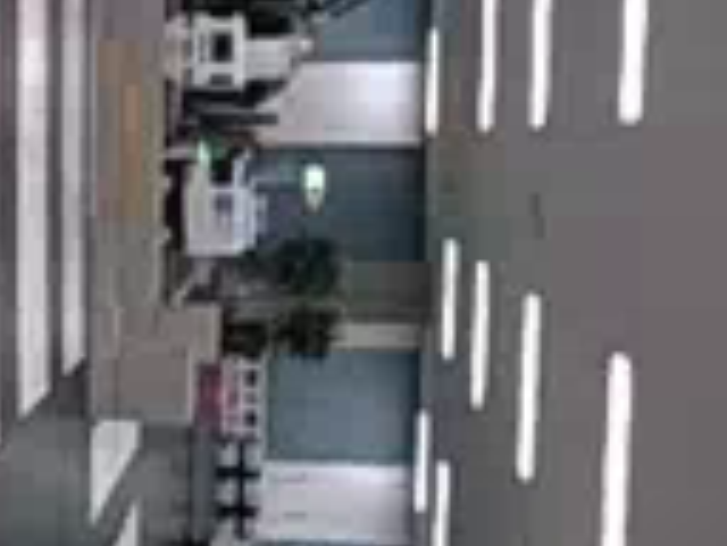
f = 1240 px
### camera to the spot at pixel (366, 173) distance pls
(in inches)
555.4 in.

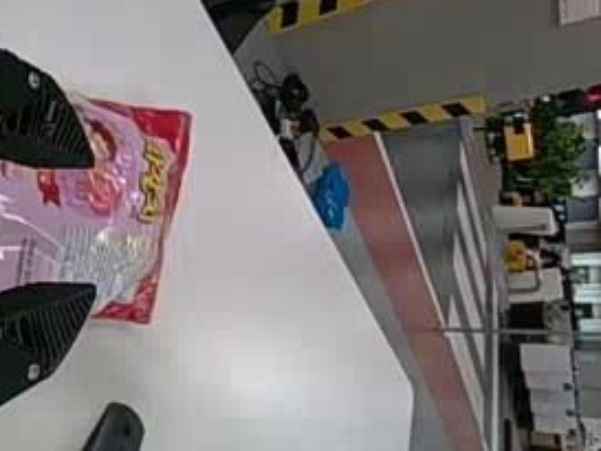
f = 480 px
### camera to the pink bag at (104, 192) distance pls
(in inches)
12.0 in.

